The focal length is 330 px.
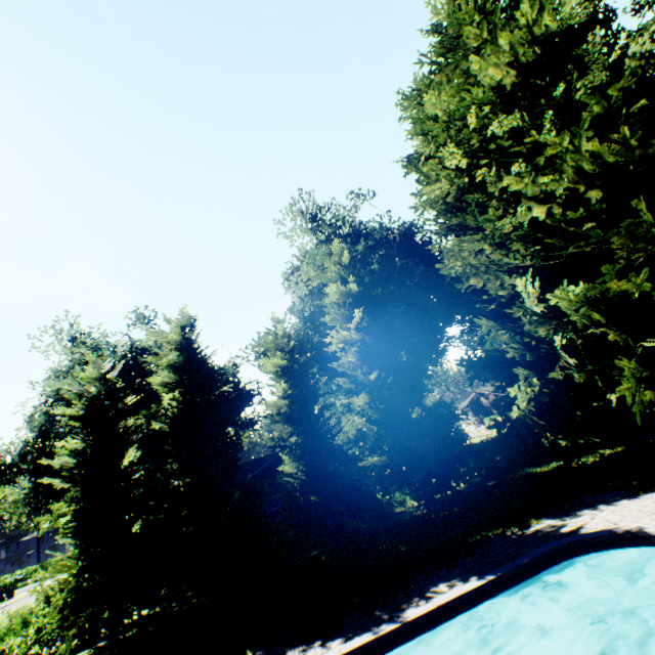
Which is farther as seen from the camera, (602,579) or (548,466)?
(548,466)

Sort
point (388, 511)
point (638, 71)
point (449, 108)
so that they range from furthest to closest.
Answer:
point (388, 511) > point (449, 108) > point (638, 71)

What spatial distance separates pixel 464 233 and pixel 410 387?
368 inches

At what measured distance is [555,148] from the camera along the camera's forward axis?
11.4 metres

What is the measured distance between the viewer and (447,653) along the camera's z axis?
7.66m

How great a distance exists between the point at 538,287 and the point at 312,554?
16353 millimetres

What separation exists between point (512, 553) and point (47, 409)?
3206 cm

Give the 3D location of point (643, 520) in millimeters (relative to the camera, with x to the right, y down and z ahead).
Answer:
(8443, 5159, 8758)

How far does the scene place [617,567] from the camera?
8484 mm

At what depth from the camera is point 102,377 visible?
16516 millimetres

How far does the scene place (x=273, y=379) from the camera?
1841cm

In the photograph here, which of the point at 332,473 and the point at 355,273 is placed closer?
the point at 332,473

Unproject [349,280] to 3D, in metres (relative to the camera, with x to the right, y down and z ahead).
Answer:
(1.33, -2.82, 19.83)

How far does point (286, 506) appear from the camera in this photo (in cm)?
2370

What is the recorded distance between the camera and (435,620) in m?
7.88

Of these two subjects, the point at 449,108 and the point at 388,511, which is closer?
the point at 449,108

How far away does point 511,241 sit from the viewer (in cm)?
1456

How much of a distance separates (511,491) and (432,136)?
1919 centimetres

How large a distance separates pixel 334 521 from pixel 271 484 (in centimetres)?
967

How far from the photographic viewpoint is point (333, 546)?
16.4 meters

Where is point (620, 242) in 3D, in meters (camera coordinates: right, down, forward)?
(9.30, -2.71, 10.39)

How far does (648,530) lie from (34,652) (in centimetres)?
2343

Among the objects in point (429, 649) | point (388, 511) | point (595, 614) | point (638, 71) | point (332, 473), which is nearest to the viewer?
point (429, 649)
